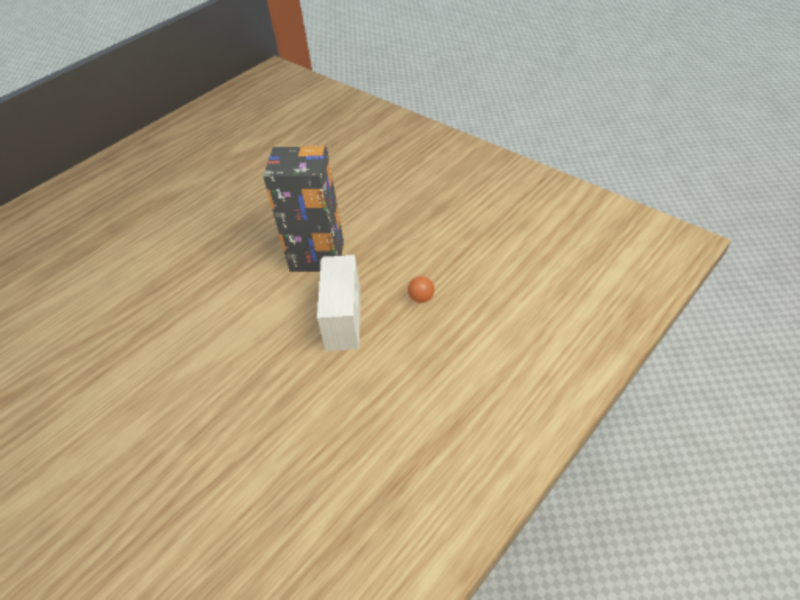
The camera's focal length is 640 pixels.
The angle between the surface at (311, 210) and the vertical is 0°.
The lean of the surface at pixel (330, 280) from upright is 90°.
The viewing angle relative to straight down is 42°.
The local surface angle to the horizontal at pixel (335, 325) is 90°.
